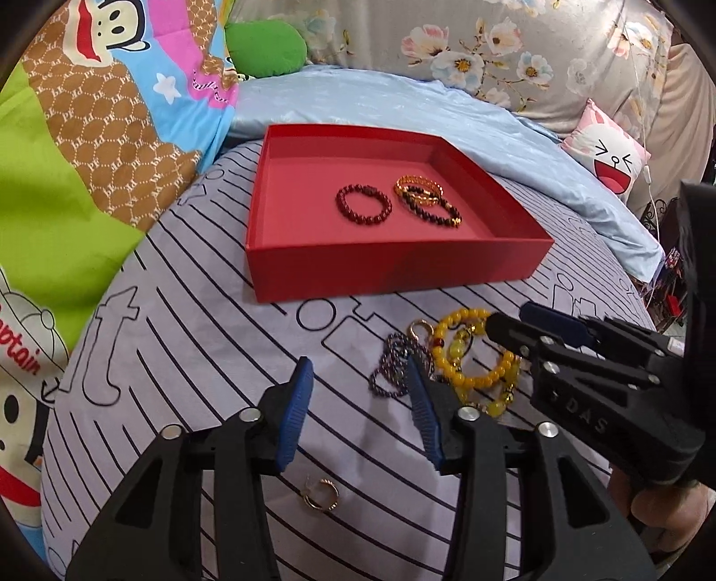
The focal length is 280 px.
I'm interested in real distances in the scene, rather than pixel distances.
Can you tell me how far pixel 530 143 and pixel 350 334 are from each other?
819mm

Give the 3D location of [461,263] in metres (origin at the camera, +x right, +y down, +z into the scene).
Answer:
(0.073, -0.019, 0.186)

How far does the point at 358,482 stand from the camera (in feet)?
0.374

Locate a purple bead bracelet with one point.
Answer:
(389, 371)

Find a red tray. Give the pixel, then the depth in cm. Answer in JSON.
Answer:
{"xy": [394, 277], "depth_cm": 18.2}

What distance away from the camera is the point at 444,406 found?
0.081 metres

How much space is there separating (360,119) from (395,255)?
32.4 centimetres

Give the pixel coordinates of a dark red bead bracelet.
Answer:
[364,205]

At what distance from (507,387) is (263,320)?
16.6 cm

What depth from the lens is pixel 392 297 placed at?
0.636 feet

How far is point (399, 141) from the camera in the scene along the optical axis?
1.098 feet

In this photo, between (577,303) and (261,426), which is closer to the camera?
(261,426)

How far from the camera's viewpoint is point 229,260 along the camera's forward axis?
0.194m

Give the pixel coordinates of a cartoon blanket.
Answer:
(90, 148)

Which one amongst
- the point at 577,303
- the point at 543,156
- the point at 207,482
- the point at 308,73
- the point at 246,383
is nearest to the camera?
the point at 207,482

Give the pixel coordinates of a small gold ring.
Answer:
[320,492]

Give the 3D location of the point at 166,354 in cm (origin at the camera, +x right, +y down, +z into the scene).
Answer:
(-11.9, 4.0, 13.8)

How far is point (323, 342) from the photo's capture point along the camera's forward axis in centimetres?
16.5

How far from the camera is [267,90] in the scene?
48.3 cm

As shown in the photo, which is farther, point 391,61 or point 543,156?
point 391,61

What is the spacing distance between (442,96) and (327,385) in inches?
40.52

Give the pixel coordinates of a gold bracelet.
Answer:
[419, 186]

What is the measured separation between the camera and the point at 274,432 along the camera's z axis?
6.8 centimetres
